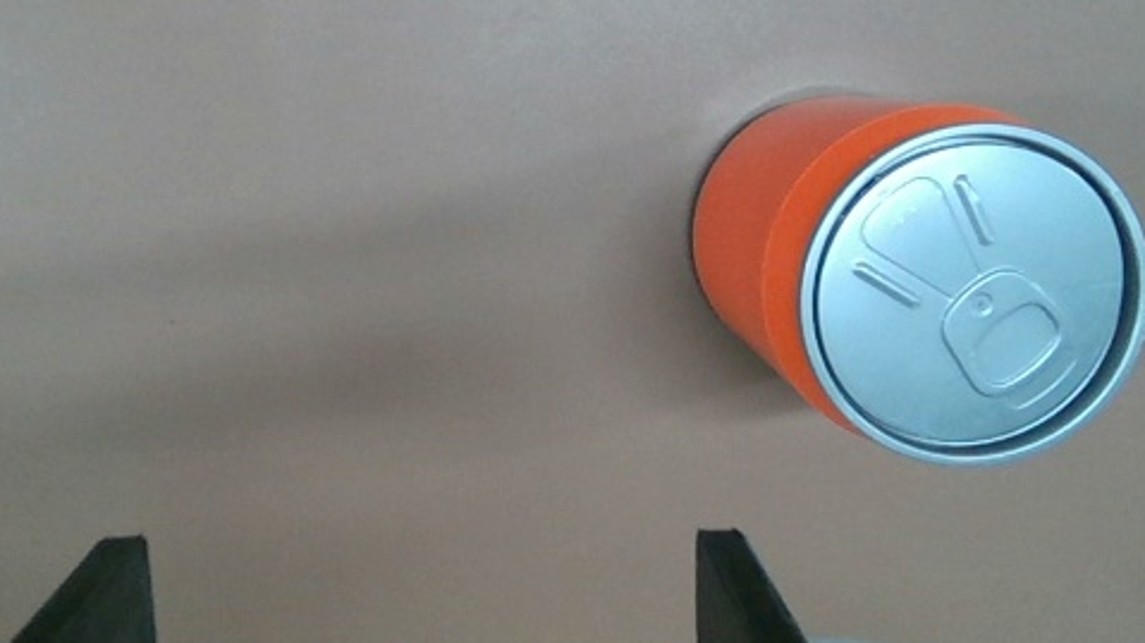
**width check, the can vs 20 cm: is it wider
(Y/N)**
N

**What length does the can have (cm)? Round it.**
25 cm

